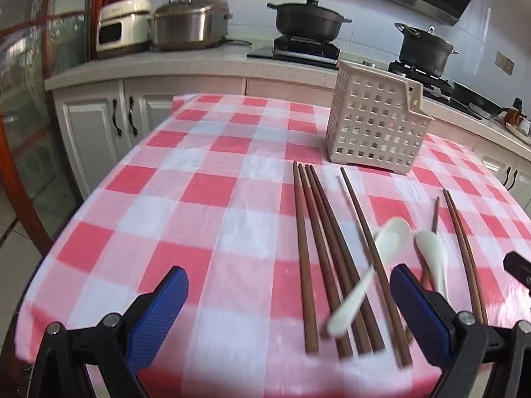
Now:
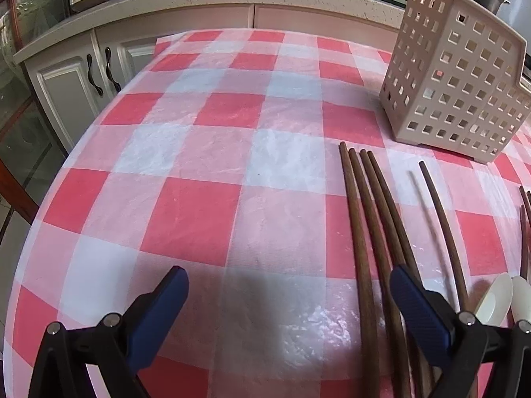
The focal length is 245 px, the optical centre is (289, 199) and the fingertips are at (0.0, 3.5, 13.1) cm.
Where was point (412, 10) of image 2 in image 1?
[339, 80]
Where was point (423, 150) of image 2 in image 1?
[350, 167]
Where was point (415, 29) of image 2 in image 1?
[338, 91]
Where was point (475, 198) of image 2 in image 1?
[388, 191]
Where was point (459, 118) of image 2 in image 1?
[371, 142]
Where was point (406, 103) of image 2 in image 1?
[334, 137]
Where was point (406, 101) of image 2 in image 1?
[334, 136]
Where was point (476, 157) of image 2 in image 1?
[394, 170]
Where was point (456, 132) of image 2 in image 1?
[371, 152]
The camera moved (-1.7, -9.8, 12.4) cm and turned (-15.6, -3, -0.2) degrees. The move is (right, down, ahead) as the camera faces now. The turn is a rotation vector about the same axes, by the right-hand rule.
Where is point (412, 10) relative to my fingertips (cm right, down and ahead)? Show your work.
In image 1: (339, 80)
Lens distortion: too large to triangulate
Depth by eye: about 15.0 cm
Right of the camera: about 11.1 cm
Down from the camera: about -17.1 cm
Offset = (right, down, depth) - fingertips = (11.1, -17.1, 15.0) - (0.0, 3.5, 13.1) = (11.1, -20.6, 1.9) cm
Would the fingertips close on that exact spot? no
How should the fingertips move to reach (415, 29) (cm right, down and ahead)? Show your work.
In image 1: (338, 91)
Lens distortion: too large to triangulate
Depth by eye: about 15.0 cm
Right of the camera: about 10.7 cm
Down from the camera: about -14.6 cm
Offset = (right, down, depth) - fingertips = (10.7, -14.6, 15.0) - (0.0, 3.5, 13.1) = (10.7, -18.1, 1.9) cm
Would the fingertips close on that exact spot? no
